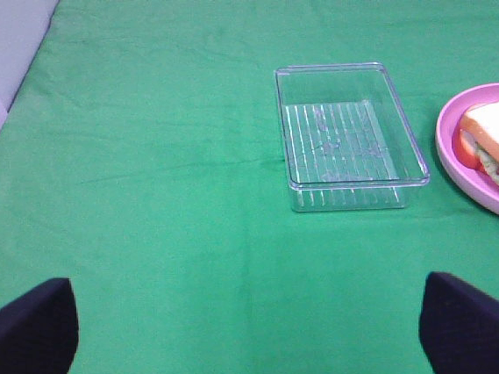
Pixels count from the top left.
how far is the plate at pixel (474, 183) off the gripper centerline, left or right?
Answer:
Right by 0.231 m
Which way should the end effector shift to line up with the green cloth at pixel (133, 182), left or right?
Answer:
Left
